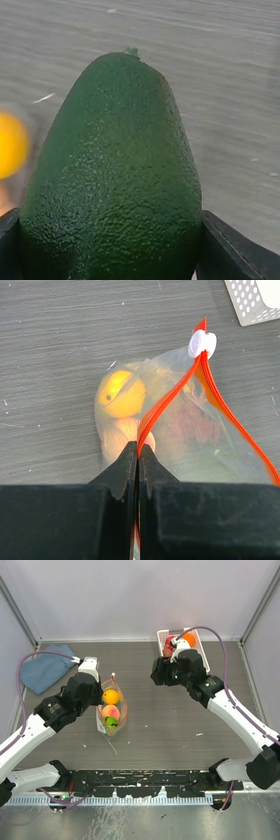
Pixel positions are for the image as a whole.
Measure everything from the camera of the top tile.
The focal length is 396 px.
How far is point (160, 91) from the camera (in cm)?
12.9
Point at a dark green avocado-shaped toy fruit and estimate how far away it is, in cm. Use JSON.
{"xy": [112, 177], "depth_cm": 11.2}
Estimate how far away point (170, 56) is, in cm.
40.6
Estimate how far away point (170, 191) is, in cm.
11.6
